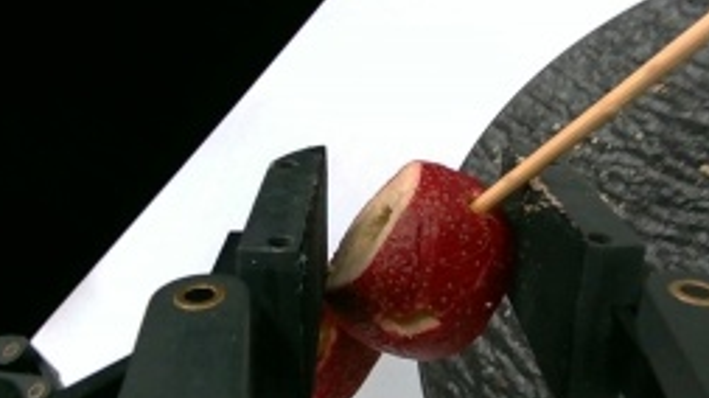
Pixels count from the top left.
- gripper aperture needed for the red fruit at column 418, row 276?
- About 2.5 cm.
